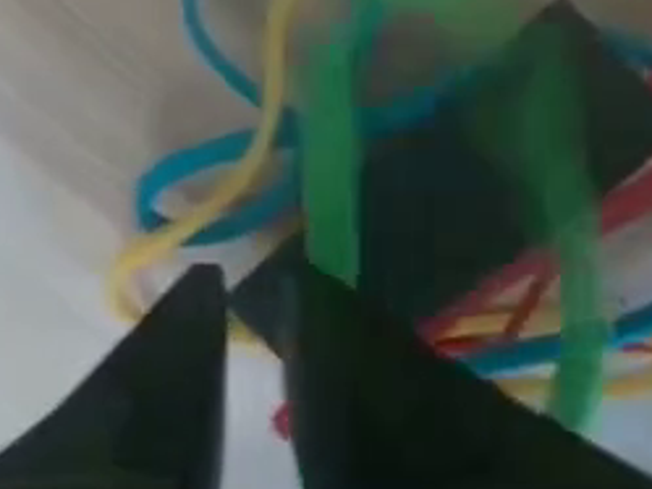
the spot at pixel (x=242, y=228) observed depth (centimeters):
12.4
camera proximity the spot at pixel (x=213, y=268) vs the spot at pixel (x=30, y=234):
spot at pixel (x=213, y=268)
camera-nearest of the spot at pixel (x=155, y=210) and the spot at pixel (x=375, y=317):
spot at pixel (x=375, y=317)
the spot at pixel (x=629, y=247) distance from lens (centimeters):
12.6
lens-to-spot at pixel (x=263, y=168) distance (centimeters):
11.6
